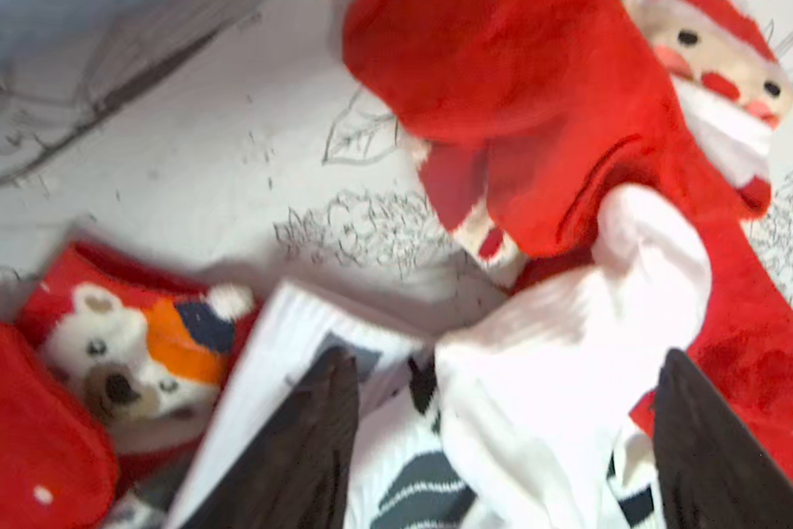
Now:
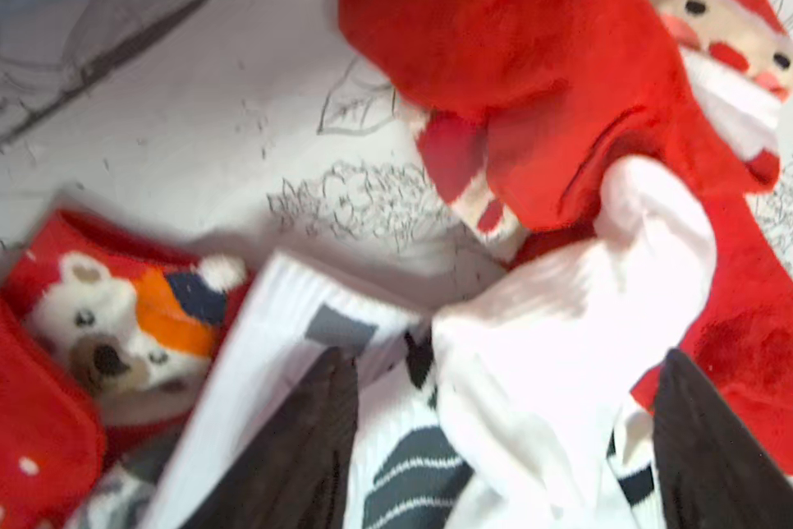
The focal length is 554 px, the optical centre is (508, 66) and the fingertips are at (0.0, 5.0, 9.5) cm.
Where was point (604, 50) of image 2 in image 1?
[599, 83]
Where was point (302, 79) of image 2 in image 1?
[307, 111]
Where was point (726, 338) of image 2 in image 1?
[723, 359]
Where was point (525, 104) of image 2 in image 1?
[523, 135]
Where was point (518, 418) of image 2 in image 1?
[519, 442]
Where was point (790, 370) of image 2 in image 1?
[784, 391]
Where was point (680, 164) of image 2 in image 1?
[674, 191]
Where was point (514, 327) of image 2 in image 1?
[514, 353]
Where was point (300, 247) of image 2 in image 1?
[306, 276]
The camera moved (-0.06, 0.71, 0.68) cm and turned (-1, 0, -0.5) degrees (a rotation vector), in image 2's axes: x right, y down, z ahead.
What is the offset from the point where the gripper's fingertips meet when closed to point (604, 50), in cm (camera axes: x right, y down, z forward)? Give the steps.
Match in image 1: (599, 83)
Lens distortion: small, but non-square pixels can throw off triangulation
Depth: about 17.5 cm
Right of the camera = (x - centre x) * depth / focal length = (604 - 508) * 17.5 / 554 = 3.0 cm
Down from the camera = (y - centre y) * depth / focal length = (50 - 66) * 17.5 / 554 = -0.5 cm
From the fingertips = (right, down, depth) - fingertips = (3.0, -0.5, 17.5) - (0.0, 5.0, 9.5) = (3.0, -5.5, 8.0) cm
Between the fingers? no
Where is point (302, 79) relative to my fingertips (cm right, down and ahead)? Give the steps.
Match in image 1: (307, 111)
Lens distortion: small, but non-square pixels can throw off triangulation
Depth: about 20.7 cm
Right of the camera = (x - centre x) * depth / focal length = (302 - 508) * 20.7 / 554 = -7.7 cm
Down from the camera = (y - centre y) * depth / focal length = (79 - 66) * 20.7 / 554 = 0.5 cm
From the fingertips = (right, down, depth) - fingertips = (-7.7, 0.5, 20.7) - (0.0, 5.0, 9.5) = (-7.7, -4.5, 11.2) cm
Between the fingers? no
